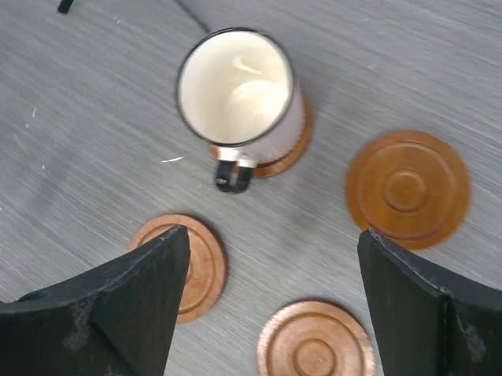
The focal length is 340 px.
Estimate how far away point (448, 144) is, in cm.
31.2
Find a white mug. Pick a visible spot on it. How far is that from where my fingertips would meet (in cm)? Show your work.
Where the fingertips would meet: pixel (273, 234), depth ≈ 14.9 cm
White mug: pixel (238, 92), depth ≈ 26.2 cm
Forward = object depth − fingertip depth = 26.2 − 14.9 = 11.3 cm
Right of the fingertips ≈ -2.9 cm
Down from the fingertips ≈ -9.6 cm
Total distance = √(forward² + right² + down²) = √(11.3² + (-2.9)² + (-9.6)²) = 15.1 cm
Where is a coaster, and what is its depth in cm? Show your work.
Location: (407, 178)
Opposite edges: (352, 164), (466, 211)
Apparent span = √((466 − 352)² + (211 − 164)²) = 123 px
Physical span ≈ 10.8 cm
Distance from the camera = focal length × physical span / apparent span = 340 × 10.8 / 123 = 29.9 cm
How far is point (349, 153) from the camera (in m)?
0.33
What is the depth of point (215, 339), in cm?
33.9
